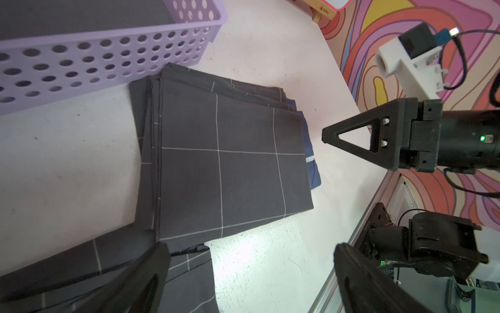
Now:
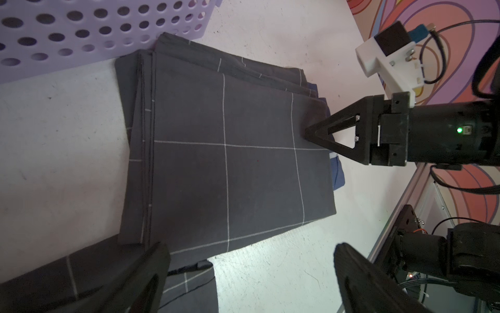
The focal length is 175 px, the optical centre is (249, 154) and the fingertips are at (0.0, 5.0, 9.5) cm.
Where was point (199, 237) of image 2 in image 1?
[198, 224]
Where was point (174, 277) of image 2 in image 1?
[177, 258]
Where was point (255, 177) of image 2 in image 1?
[243, 177]
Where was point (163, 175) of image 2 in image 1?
[169, 175]
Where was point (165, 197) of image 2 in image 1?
[171, 192]
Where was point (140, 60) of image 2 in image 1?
[150, 84]
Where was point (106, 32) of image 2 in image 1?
[127, 65]
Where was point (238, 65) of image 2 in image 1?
[228, 86]
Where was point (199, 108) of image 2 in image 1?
[197, 121]
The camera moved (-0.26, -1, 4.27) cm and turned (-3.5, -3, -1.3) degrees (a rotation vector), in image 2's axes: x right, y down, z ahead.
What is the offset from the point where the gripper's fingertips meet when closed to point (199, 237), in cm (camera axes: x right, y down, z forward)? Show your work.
Match in image 1: (198, 224)
Lens distortion: small
With the camera's turn undone = (198, 224) rotated by (3.5, 3, 1.3) degrees = (207, 210)
Parallax in y = 210 − 237 = -27 px
Pixels from centre = 210 − 154 = 56 px
Depth = (focal length × move down − pixels from centre × move ahead) / parallax = (175 × (-1) − 56 × 4.27) / (-27) = (-175 − 239.12) / (-27) = -414.12 / (-27) = 15.3 cm
Right of the camera ≈ -4.5 cm
Down from the camera ≈ 6.8 cm
From the fingertips = (right, down, depth) − fingertips = (-4.5, 6.8, 15.3) − (0.0, 5.0, 9.5) = (-4.5, 1.8, 5.8) cm
Between the fingers? no
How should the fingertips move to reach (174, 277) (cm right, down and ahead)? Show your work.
Match in image 1: (177, 258)
Lens distortion: small
With the camera's turn undone = (177, 258) rotated by (3.5, 3, 1.3) degrees = (188, 241)
Parallax in y = 241 − 277 = -36 px
Pixels from centre = 241 − 154 = 87 px
Depth = (focal length × move down − pixels from centre × move ahead) / parallax = (175 × (-1) − 87 × 4.27) / (-36) = (-175 − 371.49) / (-36) = -546.49 / (-36) = 15.2 cm
Right of the camera ≈ -6.6 cm
Down from the camera ≈ 10.1 cm
From the fingertips = (right, down, depth) − fingertips = (-6.6, 10.1, 15.2) − (0.0, 5.0, 9.5) = (-6.6, 5.1, 5.7) cm
Between the fingers? no
